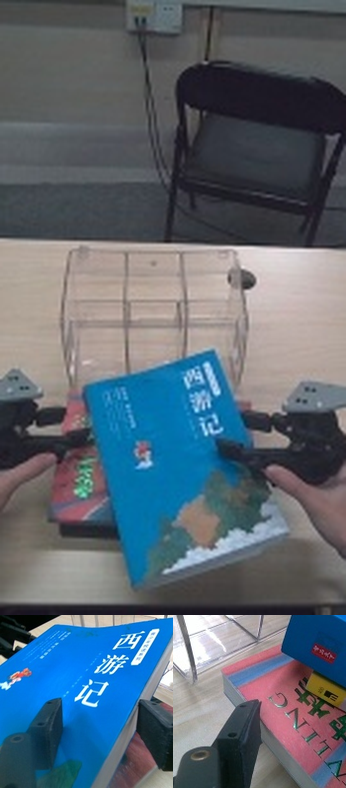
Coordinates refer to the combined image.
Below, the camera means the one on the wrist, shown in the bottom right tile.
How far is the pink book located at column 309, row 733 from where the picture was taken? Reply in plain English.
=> The z-distance from the camera to the pink book located at column 309, row 733 is 11.3 cm.
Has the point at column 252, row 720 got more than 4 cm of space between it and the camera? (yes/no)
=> yes
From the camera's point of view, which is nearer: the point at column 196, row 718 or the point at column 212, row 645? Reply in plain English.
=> Of the point at column 196, row 718 and the point at column 212, row 645, the shallower in depth is the point at column 196, row 718.
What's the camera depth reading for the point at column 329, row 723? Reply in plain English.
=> In camera coordinates, the point at column 329, row 723 has a depth of 10.1 cm.
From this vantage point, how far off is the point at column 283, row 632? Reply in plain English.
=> The point at column 283, row 632 appears at a camera distance of 23.1 cm.
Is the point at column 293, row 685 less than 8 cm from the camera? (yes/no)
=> no
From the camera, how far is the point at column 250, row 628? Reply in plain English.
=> Seen from the camera, the point at column 250, row 628 lies at a depth of 22.8 cm.
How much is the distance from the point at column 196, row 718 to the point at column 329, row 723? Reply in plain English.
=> distance from the point at column 196, row 718 to the point at column 329, row 723 is roughly 10.4 cm
